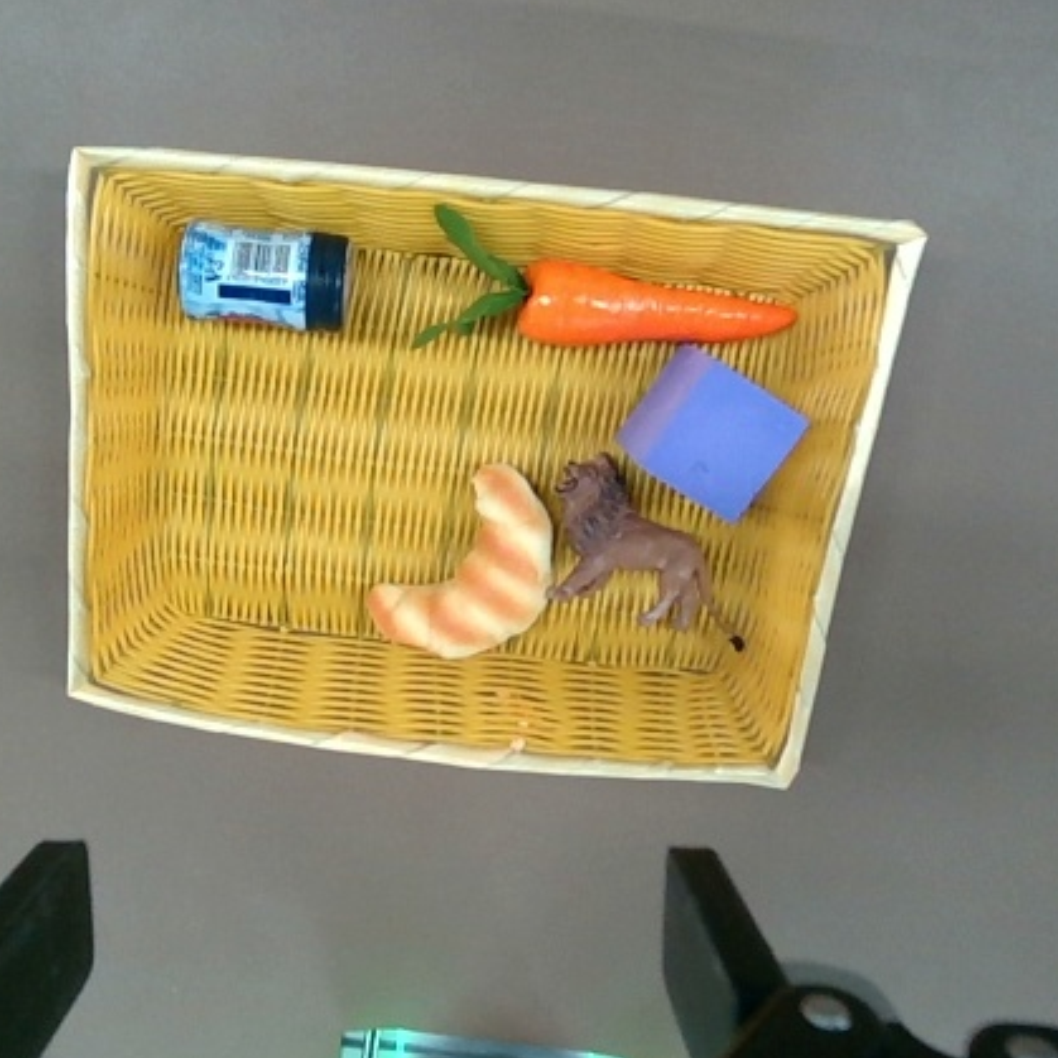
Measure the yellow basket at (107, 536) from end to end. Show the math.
True size ≈ 37.9 cm
Edge pixels: (74, 433), (856, 509)
Size in pixels = √((856 − 74)² + (509 − 433)²) = 786 px
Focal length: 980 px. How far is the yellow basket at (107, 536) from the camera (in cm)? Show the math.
Depth = focal length × true size ÷ size in pixels = 980 × 37.9 ÷ 786 = 47.3 cm
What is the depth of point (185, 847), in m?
0.61
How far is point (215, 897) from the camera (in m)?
0.62
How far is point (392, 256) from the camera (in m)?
0.50
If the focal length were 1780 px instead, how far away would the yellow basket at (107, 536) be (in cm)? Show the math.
Depth = focal length × true size ÷ size in pixels = 1780 × 37.9 ÷ 786 = 85.8 cm
